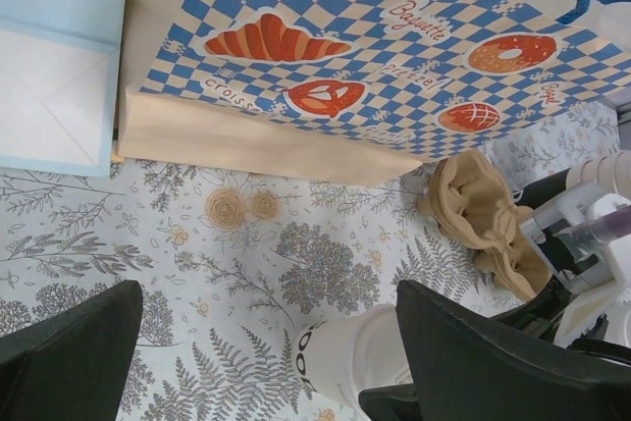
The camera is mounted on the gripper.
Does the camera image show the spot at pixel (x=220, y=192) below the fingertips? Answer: no
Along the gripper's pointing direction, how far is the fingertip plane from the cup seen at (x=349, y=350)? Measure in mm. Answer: 54
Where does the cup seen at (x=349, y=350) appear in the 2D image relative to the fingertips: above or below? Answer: below
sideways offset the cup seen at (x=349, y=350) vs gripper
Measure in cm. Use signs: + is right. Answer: 5.4
